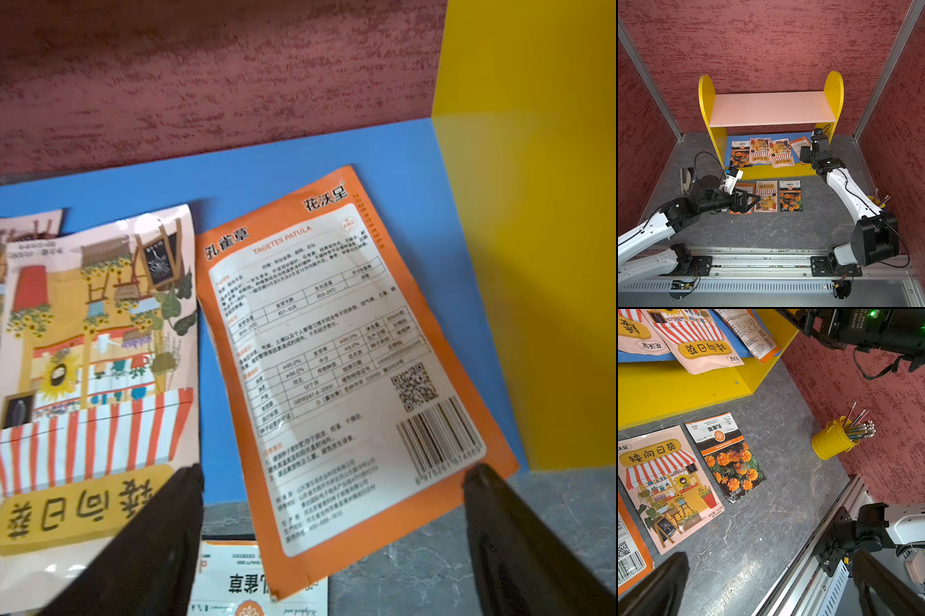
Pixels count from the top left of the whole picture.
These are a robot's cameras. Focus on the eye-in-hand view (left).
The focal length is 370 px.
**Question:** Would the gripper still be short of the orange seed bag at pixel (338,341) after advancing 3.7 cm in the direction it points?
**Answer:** Yes.

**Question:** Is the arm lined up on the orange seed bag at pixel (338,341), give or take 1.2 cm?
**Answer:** No.

